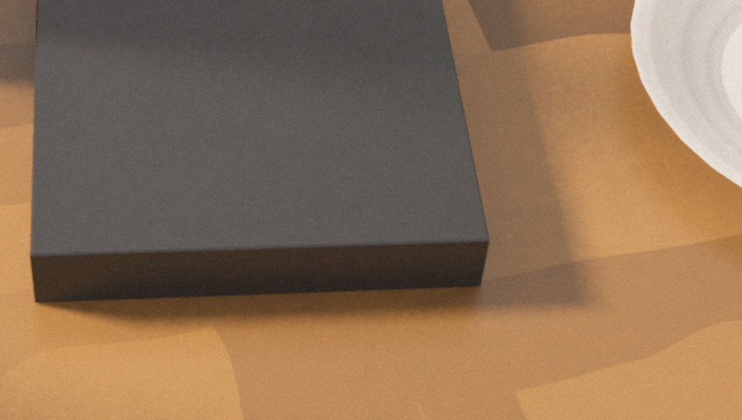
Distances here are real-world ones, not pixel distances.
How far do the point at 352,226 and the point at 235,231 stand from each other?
50 mm

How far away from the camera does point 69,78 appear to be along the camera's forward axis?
0.793 m

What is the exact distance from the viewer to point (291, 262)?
2.447 ft

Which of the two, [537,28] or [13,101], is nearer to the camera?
[13,101]

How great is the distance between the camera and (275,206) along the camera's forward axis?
2.465ft

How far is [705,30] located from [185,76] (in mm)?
273

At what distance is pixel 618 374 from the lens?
0.748m

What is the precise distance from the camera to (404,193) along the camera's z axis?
0.762 m

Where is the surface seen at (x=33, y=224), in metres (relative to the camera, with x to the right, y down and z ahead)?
(-0.143, 0.006, 0.734)

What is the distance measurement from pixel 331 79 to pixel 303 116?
0.028 metres

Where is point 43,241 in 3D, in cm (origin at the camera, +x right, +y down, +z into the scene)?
(-13.8, 1.3, 72.9)

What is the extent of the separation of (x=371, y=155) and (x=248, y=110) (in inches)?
2.40

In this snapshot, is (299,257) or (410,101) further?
(410,101)

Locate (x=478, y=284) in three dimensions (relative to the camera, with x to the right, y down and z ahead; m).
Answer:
(0.048, 0.033, 0.772)

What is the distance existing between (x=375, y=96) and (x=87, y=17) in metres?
0.143

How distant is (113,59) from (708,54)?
0.299 meters

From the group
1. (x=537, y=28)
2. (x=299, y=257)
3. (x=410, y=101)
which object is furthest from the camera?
(x=537, y=28)

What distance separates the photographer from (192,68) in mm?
803

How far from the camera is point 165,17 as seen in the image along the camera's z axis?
0.824 meters

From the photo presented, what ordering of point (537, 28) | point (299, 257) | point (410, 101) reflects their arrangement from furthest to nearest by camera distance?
point (537, 28), point (410, 101), point (299, 257)

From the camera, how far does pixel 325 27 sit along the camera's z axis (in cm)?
82.8

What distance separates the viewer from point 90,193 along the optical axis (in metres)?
0.748
